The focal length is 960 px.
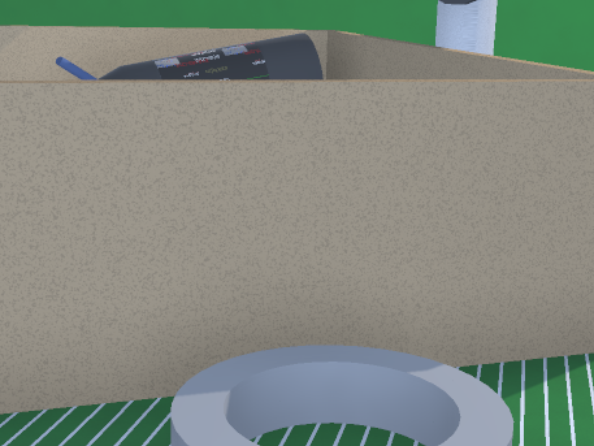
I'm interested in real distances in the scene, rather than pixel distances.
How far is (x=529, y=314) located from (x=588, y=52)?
63.2 cm

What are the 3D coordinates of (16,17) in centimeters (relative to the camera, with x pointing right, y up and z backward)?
(-32.1, 23.5, -111.0)

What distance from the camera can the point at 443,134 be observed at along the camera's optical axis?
0.379 meters

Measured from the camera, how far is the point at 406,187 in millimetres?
380

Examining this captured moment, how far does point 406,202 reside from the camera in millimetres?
382

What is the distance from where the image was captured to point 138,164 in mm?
346

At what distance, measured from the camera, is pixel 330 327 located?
0.385 metres

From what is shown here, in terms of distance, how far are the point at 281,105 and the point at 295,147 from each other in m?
0.017

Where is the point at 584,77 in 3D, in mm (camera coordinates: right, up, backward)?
(129, 66, -434)

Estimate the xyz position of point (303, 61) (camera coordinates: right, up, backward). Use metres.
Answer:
(0.005, 0.116, -0.696)

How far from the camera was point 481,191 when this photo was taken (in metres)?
0.391

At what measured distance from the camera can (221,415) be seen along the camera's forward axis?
301 mm

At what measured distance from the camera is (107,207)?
0.346 metres

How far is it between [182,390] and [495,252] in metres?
0.151

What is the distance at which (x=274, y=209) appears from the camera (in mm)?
366

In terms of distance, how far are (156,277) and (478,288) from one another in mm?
135
